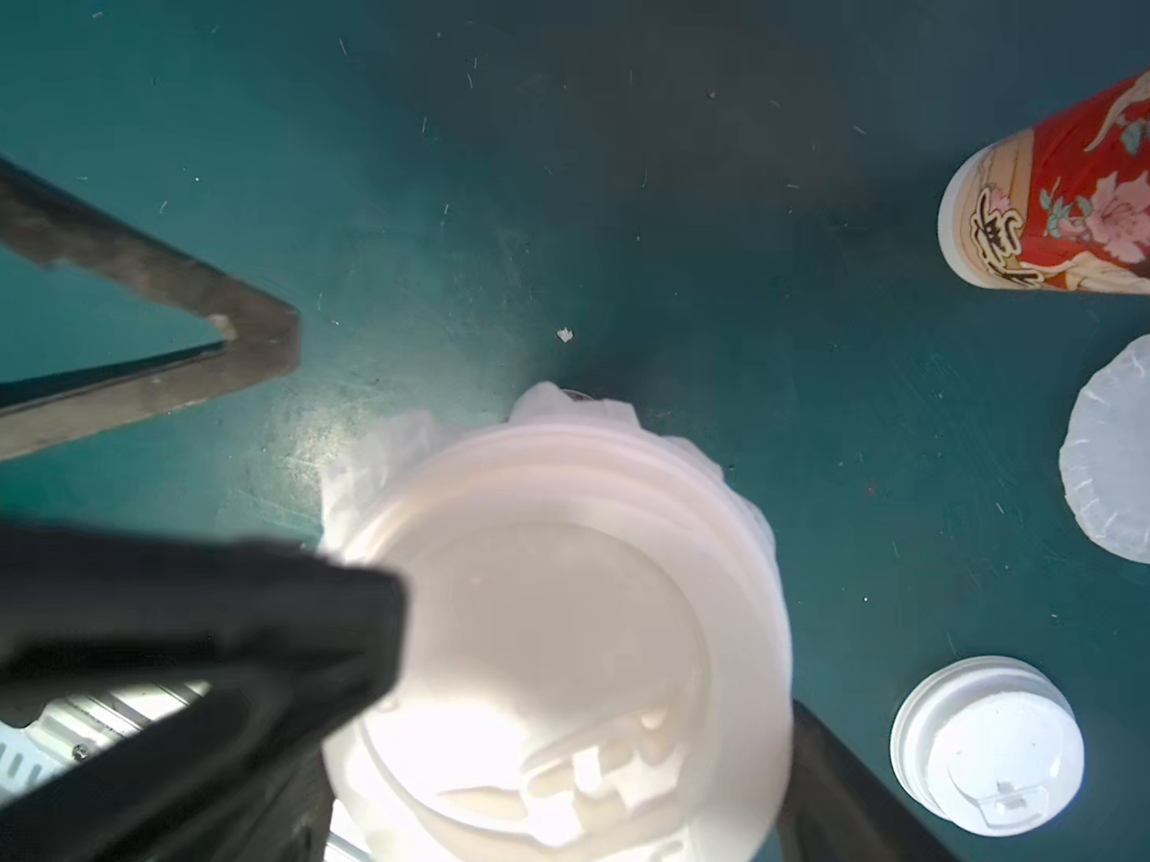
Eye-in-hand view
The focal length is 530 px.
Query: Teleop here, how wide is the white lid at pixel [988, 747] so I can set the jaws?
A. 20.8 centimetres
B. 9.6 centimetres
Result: B
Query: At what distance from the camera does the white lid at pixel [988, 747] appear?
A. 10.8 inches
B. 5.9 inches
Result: A
